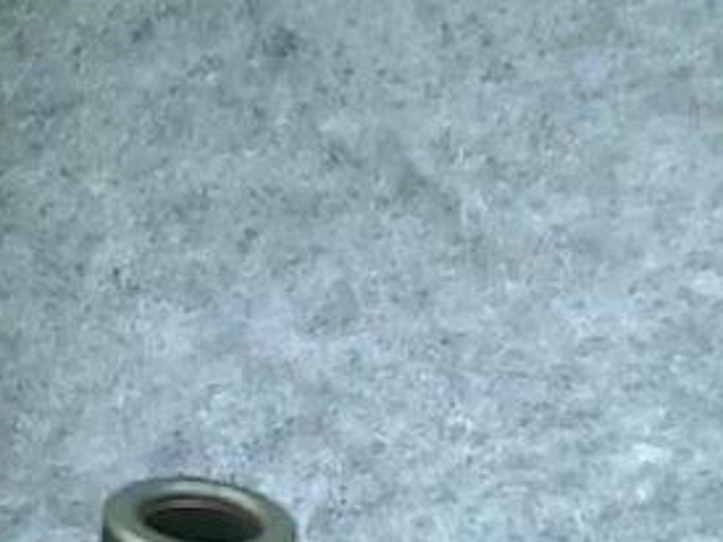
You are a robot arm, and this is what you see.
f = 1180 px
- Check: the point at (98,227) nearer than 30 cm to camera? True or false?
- true
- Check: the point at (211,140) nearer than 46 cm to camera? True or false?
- true
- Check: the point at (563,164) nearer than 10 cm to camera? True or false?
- false
